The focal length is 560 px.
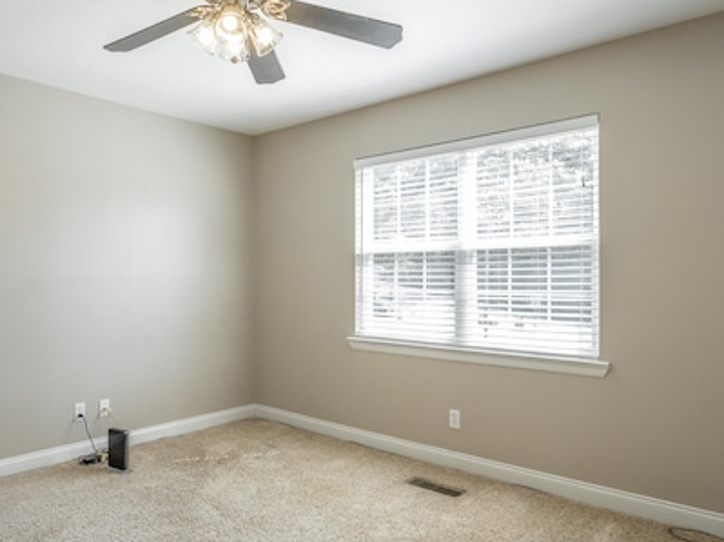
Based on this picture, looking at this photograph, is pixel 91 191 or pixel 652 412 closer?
pixel 652 412

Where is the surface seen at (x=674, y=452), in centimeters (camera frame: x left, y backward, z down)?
(-153, -294, 90)

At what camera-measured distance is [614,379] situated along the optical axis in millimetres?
3116

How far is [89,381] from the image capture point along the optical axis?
366cm

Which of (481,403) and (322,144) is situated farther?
(322,144)

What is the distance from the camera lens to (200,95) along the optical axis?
12.3ft

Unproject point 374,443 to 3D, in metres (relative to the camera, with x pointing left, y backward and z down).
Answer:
(-0.08, -4.03, 1.25)

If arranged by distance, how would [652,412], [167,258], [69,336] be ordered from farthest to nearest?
[167,258]
[69,336]
[652,412]

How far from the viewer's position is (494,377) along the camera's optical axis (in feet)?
11.5

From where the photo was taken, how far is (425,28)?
2903 mm

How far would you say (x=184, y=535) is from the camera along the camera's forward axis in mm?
2554

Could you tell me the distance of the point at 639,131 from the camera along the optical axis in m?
3.08

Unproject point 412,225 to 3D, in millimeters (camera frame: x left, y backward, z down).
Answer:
(-334, -3944, -309)

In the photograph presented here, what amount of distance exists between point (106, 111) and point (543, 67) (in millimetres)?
2856

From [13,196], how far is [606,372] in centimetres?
362

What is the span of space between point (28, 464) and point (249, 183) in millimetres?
2774

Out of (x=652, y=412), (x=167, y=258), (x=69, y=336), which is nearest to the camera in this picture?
(x=652, y=412)

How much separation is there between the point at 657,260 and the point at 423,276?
4.51ft

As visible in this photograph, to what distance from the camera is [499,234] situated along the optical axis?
3.52 m

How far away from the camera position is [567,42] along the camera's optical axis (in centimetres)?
316

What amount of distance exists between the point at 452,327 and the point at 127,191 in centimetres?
248

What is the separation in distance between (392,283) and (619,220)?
1498 millimetres
